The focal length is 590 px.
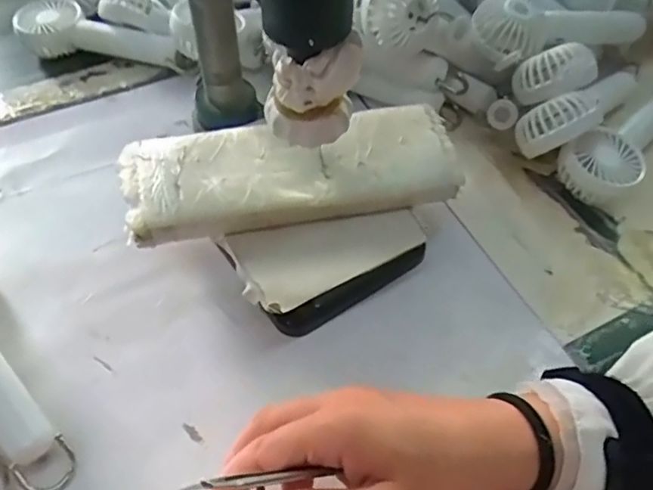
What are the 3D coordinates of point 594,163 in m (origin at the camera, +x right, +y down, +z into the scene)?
(0.193, -0.058, 0.422)

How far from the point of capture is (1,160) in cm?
44.7

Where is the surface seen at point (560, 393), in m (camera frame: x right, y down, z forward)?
(0.109, 0.069, 0.273)

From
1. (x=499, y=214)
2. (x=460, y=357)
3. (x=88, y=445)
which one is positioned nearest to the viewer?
(x=88, y=445)

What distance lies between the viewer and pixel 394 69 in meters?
0.457

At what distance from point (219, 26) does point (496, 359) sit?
0.273m

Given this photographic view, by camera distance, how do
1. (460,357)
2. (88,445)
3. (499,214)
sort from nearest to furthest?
(88,445), (460,357), (499,214)

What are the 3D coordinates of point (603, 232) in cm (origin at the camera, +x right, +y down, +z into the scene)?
(20.1, -0.9, 42.5)

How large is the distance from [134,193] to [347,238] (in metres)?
0.135

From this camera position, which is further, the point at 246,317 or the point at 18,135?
the point at 18,135

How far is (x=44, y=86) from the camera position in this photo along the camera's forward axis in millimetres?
495

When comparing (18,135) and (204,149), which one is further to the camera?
(18,135)

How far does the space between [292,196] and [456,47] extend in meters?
0.191

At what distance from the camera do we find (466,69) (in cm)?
47.2

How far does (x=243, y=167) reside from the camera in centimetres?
37.7

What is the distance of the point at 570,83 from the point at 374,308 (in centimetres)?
21.1

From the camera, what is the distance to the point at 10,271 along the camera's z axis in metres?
0.391

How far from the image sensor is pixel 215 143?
0.387m

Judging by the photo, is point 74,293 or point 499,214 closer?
point 74,293

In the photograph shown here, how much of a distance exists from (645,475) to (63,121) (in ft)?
1.503

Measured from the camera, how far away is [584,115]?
0.400m

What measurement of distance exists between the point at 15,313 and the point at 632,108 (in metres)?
0.501

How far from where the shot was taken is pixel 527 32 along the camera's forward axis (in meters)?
0.459
